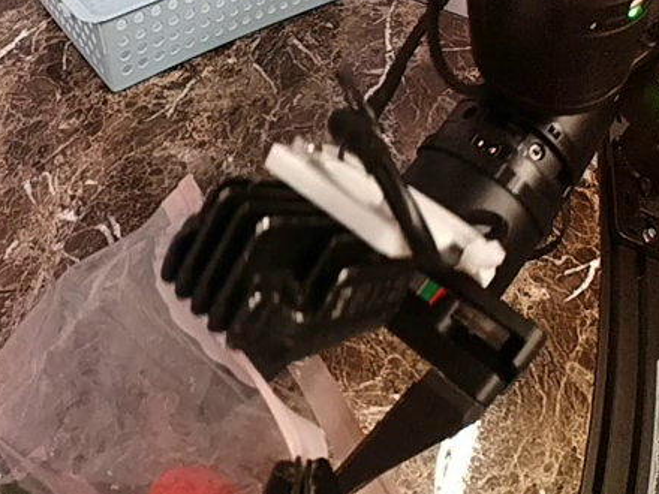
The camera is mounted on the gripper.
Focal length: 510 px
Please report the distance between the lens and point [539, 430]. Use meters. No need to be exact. Somewhere near 0.29 m.
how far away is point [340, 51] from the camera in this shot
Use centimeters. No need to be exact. It's about 45 cm away.
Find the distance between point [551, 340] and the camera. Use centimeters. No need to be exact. Approximately 33 cm.
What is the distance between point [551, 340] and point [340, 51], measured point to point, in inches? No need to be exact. About 12 in apart.
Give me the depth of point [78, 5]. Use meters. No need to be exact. The depth is 0.31 m.
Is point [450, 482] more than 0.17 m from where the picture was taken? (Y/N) Y
